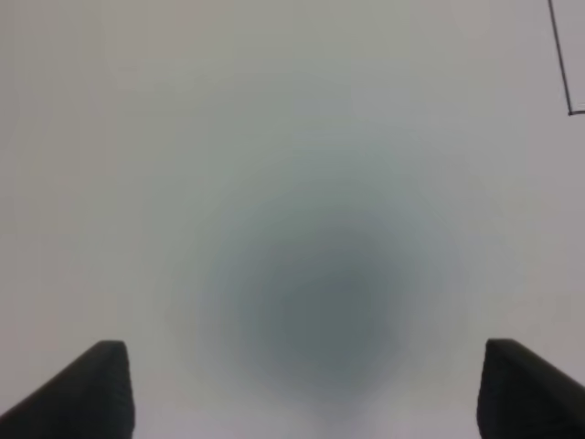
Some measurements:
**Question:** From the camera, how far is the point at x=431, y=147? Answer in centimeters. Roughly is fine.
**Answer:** approx. 42 centimeters

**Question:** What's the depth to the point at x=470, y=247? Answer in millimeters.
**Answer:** approx. 403 millimeters

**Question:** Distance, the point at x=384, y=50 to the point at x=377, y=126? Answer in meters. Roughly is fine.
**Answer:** approx. 0.06 meters

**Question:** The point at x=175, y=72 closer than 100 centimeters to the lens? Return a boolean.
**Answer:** true

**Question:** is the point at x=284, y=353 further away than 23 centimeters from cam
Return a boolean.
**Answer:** true

